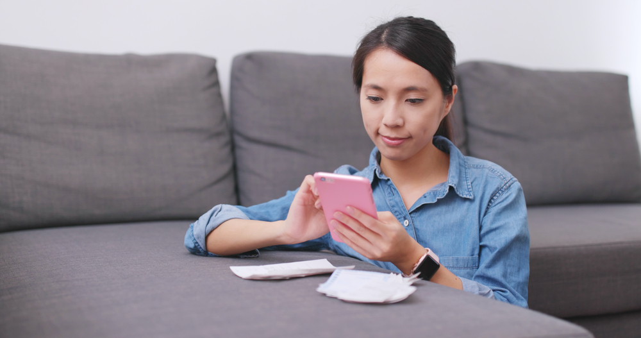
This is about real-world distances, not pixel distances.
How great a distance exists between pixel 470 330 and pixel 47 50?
144 cm

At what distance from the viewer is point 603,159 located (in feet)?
6.23

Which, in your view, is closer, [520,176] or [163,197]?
[163,197]

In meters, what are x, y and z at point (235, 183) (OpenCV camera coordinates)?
(-0.30, 0.05, 1.63)

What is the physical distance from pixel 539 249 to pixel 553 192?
659 mm

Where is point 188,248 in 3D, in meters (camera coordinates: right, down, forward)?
(-0.29, 0.17, 1.02)

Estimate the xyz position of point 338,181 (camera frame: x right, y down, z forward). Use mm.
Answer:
(28, 19, 722)

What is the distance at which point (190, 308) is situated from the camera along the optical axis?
65 centimetres

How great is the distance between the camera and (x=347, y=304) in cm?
66

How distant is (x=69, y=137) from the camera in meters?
1.37

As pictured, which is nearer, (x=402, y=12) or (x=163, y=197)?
(x=163, y=197)

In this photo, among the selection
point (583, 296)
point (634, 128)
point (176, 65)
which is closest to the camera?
point (583, 296)

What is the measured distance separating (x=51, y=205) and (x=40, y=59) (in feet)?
1.44

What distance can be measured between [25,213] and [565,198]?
187 cm

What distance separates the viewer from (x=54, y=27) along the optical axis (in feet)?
5.36

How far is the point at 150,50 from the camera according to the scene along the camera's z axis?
175cm

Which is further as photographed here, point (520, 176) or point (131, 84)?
point (520, 176)

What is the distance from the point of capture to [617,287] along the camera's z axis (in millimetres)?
1337

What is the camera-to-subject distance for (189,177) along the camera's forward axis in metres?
1.48

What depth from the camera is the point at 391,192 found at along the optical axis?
1.08 meters

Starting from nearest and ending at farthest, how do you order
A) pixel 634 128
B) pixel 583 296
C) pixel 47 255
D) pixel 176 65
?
pixel 47 255 → pixel 583 296 → pixel 176 65 → pixel 634 128

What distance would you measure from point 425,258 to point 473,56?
1626mm

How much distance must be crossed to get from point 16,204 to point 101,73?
453mm
